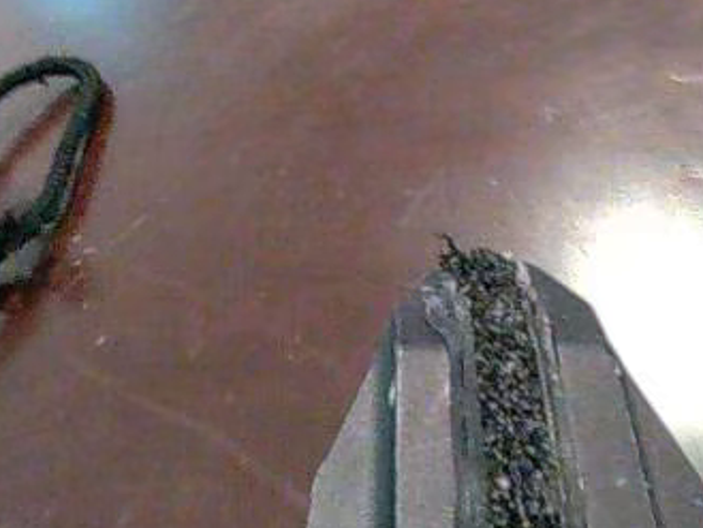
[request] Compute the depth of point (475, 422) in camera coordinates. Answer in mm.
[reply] Close to 77 millimeters.
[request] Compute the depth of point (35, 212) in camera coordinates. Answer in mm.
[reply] Close to 169 millimeters.
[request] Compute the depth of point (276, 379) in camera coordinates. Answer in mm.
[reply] Close to 129 millimeters.
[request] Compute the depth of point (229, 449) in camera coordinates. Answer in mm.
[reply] Close to 124 millimeters.
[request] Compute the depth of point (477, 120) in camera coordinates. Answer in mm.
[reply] Close to 145 millimeters.
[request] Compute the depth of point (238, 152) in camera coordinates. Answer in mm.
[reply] Close to 162 millimeters.
